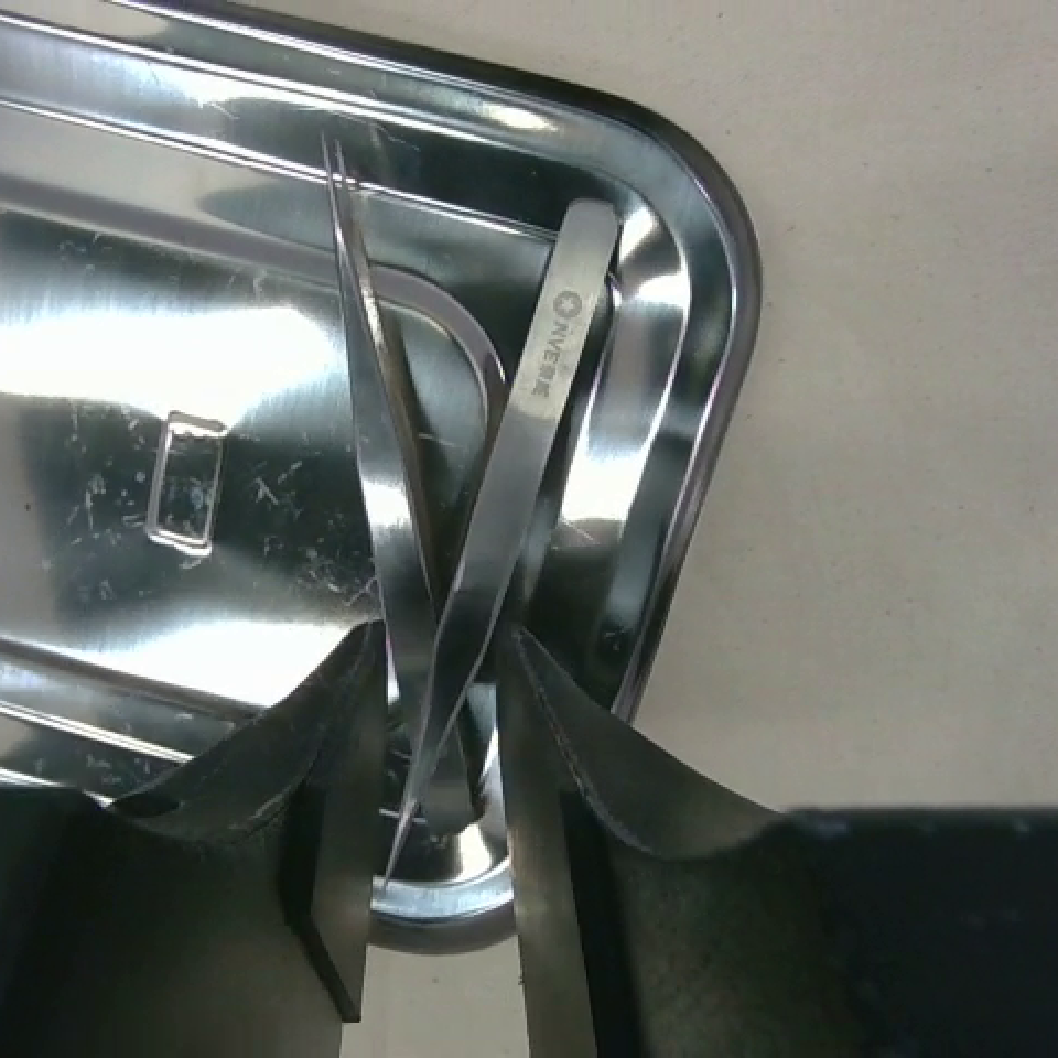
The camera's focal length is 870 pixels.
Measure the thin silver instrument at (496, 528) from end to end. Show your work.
Physical span ≈ 13.5 cm
Endpoints: (389, 877), (598, 201)
Apparent span = √((598 - 389)² + (877 - 201)²) = 708 px
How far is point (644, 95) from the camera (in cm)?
14.3
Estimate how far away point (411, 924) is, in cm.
18.1
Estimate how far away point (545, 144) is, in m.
0.14
